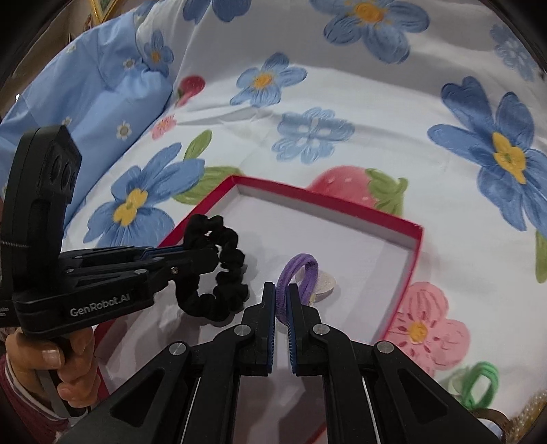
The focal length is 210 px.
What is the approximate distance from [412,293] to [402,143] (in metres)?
0.171

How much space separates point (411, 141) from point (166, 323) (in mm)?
328

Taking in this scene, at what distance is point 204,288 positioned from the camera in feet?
0.588

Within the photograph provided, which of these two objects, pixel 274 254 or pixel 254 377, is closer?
pixel 254 377

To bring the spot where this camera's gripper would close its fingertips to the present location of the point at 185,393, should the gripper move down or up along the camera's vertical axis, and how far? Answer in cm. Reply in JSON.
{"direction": "down", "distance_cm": 1.7}

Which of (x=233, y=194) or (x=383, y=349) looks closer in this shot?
(x=383, y=349)

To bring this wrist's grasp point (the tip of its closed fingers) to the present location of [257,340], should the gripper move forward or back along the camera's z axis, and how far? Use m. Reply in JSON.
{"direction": "back", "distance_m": 0.054}

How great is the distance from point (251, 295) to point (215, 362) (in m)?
0.106

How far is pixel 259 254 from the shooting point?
0.188m

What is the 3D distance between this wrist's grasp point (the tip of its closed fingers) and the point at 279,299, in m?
0.005

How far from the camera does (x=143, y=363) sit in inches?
5.53

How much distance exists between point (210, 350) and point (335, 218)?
0.495 ft

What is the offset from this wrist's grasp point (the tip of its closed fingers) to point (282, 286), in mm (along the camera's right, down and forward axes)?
(2, -4, -2)

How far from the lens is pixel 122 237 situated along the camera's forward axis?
0.822 feet

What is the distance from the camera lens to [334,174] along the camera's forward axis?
21.0 centimetres

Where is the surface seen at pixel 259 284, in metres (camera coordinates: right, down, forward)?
(-0.015, 0.041, 0.169)

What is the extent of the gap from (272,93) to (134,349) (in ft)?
1.314

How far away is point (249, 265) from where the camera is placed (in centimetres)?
18.3

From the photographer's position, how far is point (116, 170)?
0.374 metres

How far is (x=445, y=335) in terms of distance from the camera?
100mm

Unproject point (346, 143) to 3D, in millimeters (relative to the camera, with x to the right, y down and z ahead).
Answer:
(83, -110, 230)

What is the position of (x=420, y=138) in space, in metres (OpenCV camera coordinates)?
(0.175, -0.117, 0.195)

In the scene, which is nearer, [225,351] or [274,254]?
[225,351]

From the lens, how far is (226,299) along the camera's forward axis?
0.150 metres

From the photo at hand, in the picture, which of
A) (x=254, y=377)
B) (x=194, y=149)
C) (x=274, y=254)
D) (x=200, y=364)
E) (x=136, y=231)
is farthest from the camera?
(x=194, y=149)

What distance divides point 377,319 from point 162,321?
18.5cm

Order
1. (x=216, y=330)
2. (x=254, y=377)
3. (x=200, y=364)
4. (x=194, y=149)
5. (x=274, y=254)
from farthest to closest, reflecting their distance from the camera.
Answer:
(x=194, y=149), (x=274, y=254), (x=216, y=330), (x=254, y=377), (x=200, y=364)
